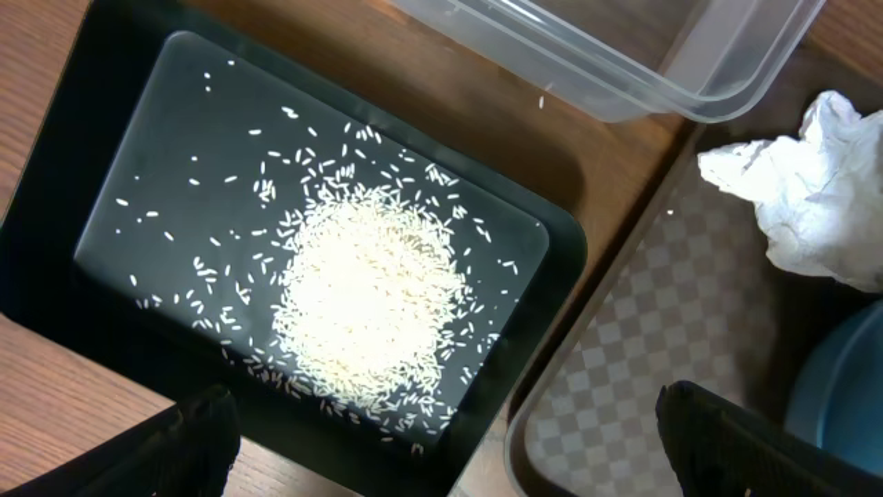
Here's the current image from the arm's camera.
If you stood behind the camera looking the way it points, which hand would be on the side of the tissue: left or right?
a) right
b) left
a
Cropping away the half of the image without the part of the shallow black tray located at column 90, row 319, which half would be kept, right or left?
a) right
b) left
b
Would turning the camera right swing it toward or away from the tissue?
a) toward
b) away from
a
